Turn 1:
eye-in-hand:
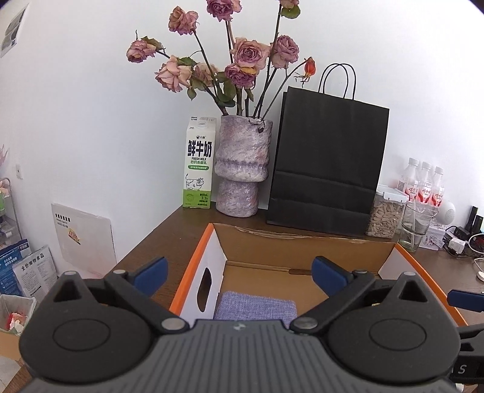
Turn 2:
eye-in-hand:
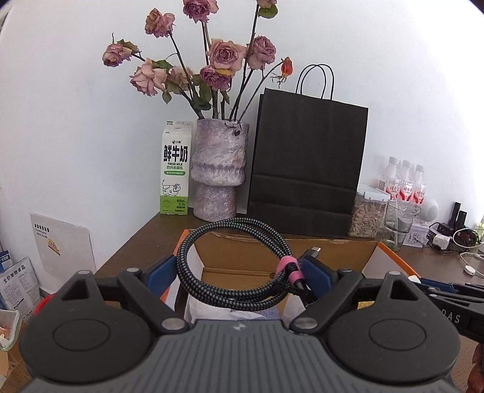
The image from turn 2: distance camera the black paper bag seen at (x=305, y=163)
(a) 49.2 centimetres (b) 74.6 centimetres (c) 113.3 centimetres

a

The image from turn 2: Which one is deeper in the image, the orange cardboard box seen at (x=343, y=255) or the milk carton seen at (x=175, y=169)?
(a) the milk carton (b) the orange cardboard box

a

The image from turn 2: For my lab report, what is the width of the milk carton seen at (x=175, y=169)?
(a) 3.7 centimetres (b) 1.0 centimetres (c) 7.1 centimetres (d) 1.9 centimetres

c

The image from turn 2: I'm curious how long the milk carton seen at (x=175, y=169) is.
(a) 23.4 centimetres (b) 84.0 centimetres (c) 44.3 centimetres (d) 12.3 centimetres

a

